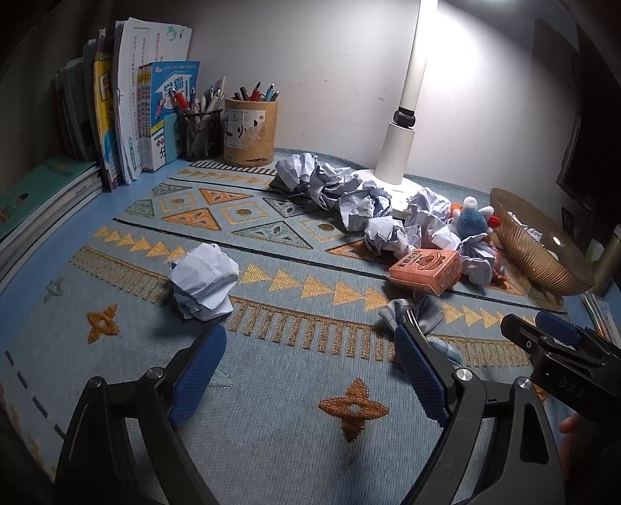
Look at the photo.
Need the camera-distance difference: the spot at pixel [310, 276] minus the spot at pixel [409, 401].
1: 50 mm
2: 81 mm
2
Tell me the distance from the viewpoint to the spot at pixel [183, 186].
1: 101 mm
2: 318 mm
3: 217 mm
4: 148 mm
2
How far off is the spot at pixel [390, 77] from whoever took this picture?
1: 320 mm
2: 201 mm
3: 507 mm
1
depth of the spot at pixel [237, 408]
1: 65 mm
2: 119 mm
2
The spot at pixel [221, 335] vs the spot at pixel [133, 100]: is the first one farther from the camera?
1: No
2: Yes
1
